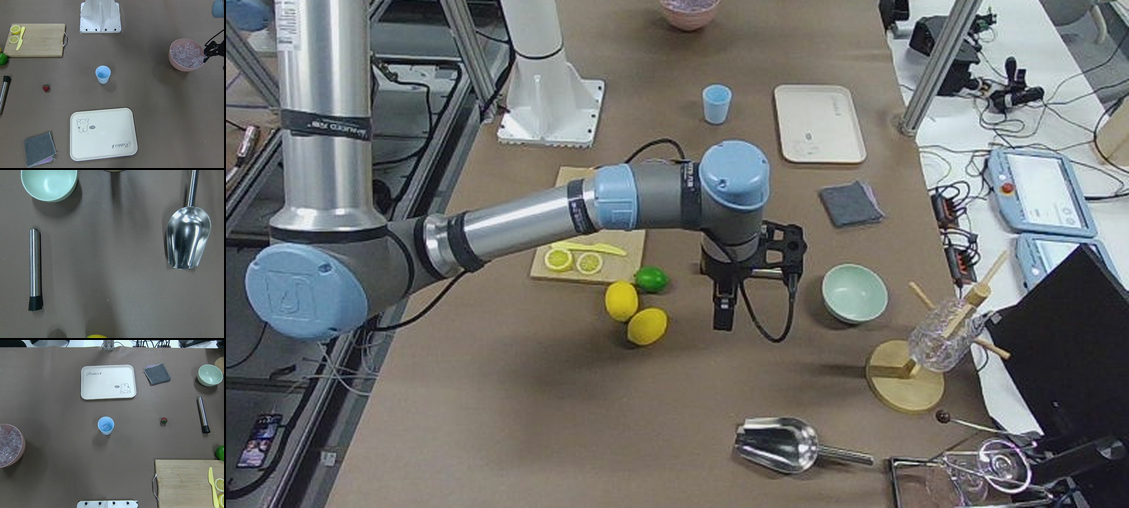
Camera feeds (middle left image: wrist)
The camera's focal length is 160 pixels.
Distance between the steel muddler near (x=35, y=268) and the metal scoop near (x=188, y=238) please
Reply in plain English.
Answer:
Close to 15.0 inches.
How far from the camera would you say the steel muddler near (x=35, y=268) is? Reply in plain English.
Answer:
Roughly 16.0 inches from the viewpoint.
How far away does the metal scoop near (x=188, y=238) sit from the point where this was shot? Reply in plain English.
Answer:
Around 14.9 inches.
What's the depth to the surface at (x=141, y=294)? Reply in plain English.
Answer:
The camera is 16.1 inches from the surface at (x=141, y=294).
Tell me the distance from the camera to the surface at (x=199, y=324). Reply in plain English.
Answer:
15.7 inches from the camera.
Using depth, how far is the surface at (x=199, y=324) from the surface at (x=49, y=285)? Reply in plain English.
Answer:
I get 15.4 inches.
